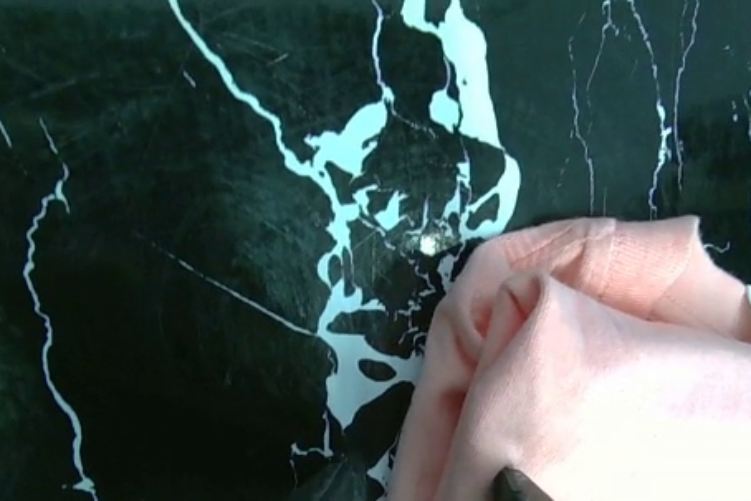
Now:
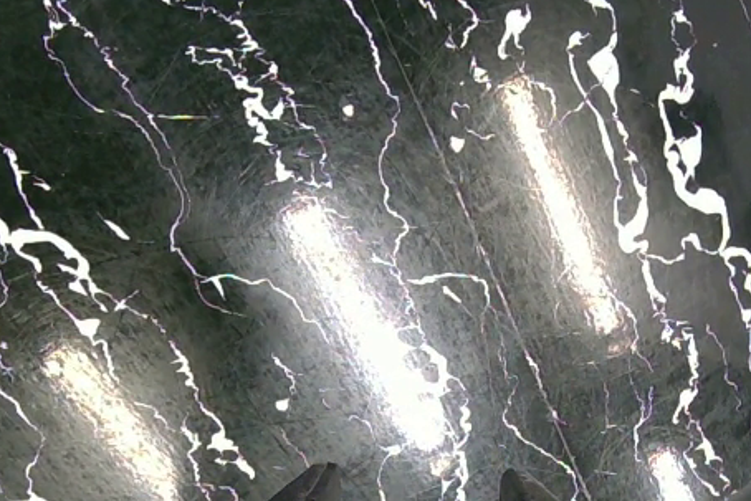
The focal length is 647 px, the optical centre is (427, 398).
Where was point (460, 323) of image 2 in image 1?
out of view
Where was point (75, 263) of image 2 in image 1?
out of view
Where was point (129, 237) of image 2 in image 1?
out of view
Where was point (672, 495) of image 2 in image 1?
out of view
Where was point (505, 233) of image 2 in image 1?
out of view
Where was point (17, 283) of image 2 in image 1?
out of view
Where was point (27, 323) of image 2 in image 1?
out of view
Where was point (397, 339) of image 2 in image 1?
out of view
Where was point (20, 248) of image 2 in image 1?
out of view
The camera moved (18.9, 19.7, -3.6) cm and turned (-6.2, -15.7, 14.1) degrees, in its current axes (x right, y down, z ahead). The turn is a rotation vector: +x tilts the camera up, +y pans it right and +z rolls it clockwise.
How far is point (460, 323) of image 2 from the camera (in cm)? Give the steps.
Same point in image 1: out of view, so can't triangulate
Estimated depth ~ 30.2 cm
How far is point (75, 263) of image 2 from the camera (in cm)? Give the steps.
Same point in image 1: out of view, so can't triangulate
Estimated depth ~ 24.3 cm
